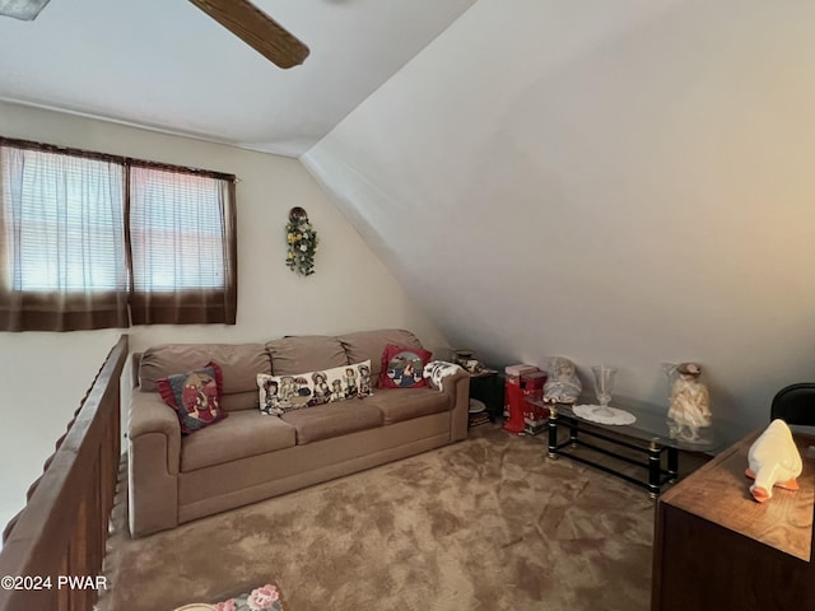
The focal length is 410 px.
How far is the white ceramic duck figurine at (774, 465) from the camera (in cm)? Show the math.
Endpoints: (771, 421), (771, 496)
True size: about 28.8 cm
Apparent size = 496 - 421 = 75 px
Distance = focal length * true size / apparent size = 410 * 28.8 / 75 = 157.4 cm
